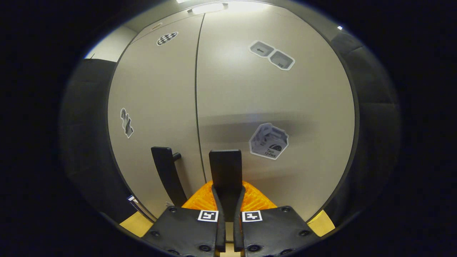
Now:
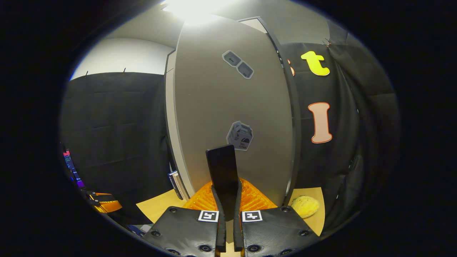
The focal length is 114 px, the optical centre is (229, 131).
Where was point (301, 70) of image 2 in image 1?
hidden
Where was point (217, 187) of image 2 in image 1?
on the gripper
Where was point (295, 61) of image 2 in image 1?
hidden
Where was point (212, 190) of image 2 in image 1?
on the gripper
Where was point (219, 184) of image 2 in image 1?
on the gripper
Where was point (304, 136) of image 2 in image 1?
hidden
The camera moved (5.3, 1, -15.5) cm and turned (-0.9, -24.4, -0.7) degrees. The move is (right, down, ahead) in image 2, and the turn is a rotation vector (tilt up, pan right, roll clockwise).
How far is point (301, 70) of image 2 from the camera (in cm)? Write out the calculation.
In image 1: hidden, so can't triangulate
Depth ≈ 58.8 cm
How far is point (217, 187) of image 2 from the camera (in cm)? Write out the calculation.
In image 1: it moves with the camera, so can't triangulate
Depth ≈ 12.0 cm
